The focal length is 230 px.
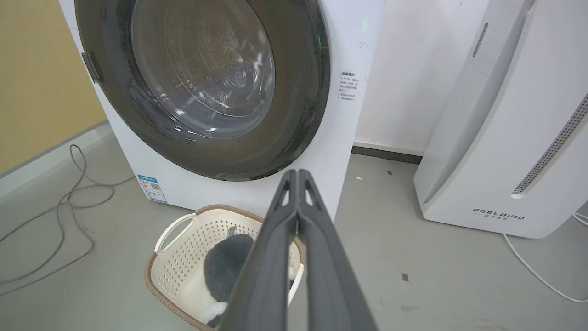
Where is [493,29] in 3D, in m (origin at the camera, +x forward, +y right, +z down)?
(0.484, 0.448, -0.299)

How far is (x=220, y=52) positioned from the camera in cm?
43.6

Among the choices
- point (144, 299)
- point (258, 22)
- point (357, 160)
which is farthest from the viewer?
point (357, 160)

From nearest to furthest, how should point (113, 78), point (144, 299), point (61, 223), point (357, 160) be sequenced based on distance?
point (113, 78) → point (144, 299) → point (61, 223) → point (357, 160)

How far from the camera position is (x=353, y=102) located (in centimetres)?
39.0

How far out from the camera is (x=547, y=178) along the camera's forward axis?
0.533 meters

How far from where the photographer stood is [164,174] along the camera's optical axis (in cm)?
63.3

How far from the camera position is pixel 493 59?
18.71 inches

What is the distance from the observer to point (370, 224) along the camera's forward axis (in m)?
0.738

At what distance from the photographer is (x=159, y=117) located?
0.503 m

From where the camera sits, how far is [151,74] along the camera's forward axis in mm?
481

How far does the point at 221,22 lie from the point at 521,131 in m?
0.670

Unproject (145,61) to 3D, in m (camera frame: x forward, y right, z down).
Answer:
(0.462, -0.311, -0.212)

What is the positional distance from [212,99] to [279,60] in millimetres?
213

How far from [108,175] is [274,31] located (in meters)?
0.926

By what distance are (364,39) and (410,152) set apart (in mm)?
763

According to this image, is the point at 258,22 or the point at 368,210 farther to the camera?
the point at 368,210

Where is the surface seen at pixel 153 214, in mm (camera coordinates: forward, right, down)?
(730, -461, 169)

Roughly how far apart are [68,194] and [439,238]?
4.228 ft

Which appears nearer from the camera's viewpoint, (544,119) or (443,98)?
(544,119)

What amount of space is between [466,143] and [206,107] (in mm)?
660

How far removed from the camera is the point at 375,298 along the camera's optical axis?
1.814 ft
